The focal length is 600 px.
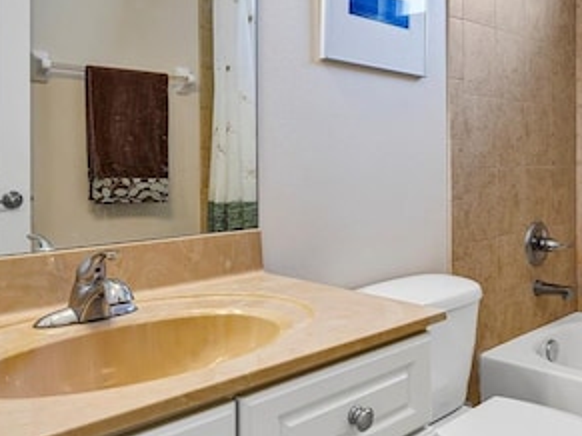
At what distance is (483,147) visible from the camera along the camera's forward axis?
1904 millimetres

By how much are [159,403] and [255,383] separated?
0.12m

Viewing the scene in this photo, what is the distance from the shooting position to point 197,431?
726 mm

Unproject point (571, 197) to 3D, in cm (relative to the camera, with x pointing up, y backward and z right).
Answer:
(8, -231, 115)

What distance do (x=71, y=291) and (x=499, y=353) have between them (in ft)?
4.39

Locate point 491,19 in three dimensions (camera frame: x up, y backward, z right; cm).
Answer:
(68, -191, 67)

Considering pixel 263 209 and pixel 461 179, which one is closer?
pixel 263 209

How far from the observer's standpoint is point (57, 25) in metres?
1.13

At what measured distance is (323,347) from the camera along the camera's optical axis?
835 millimetres

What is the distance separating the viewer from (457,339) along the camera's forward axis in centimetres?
154

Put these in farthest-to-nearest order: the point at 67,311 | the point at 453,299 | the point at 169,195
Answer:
the point at 453,299, the point at 169,195, the point at 67,311

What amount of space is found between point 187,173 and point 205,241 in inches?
5.6

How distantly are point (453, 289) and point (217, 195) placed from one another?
660mm

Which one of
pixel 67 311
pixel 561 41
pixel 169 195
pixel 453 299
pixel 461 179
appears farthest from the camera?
pixel 561 41

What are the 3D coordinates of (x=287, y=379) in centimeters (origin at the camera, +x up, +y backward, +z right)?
(-20, -81, 0)

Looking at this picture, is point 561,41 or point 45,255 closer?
point 45,255

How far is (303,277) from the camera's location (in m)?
1.47

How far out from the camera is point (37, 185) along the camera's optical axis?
1.13 meters

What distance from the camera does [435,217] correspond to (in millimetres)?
1769

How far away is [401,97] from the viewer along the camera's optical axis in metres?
1.65

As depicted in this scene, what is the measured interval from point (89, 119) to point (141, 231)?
0.74 ft

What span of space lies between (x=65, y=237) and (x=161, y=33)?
0.42 meters

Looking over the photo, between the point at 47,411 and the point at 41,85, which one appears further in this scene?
the point at 41,85
